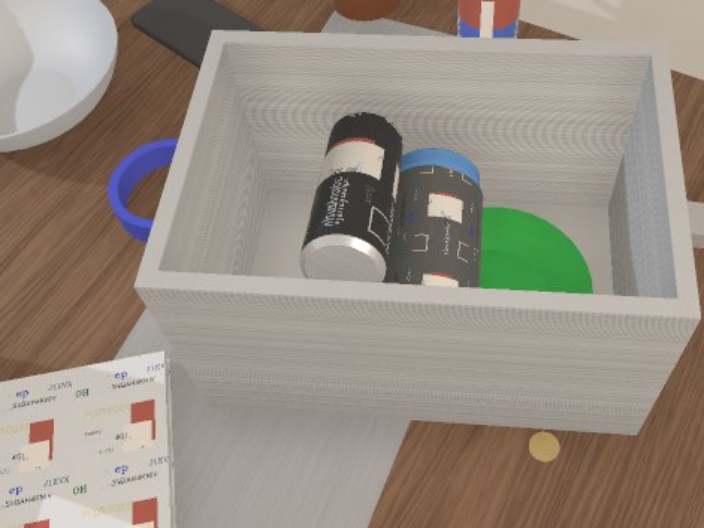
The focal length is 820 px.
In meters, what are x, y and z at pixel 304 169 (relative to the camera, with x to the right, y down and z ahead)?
(-0.038, -0.076, 0.660)

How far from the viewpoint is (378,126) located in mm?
563

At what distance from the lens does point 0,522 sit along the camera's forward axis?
555 millimetres

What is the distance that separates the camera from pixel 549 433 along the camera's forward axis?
0.562 metres

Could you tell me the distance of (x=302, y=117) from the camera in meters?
0.606

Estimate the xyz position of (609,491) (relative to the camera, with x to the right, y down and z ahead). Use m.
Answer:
(0.170, 0.150, 0.540)

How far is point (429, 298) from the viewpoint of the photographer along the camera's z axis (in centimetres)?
43.3

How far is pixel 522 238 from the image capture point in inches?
24.87

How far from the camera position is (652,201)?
1.607ft

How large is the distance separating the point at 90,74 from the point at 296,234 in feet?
0.899

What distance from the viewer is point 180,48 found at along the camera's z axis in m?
0.788

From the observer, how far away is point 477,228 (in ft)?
1.864

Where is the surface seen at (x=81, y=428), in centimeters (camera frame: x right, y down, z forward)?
(-18.6, 11.3, 58.4)
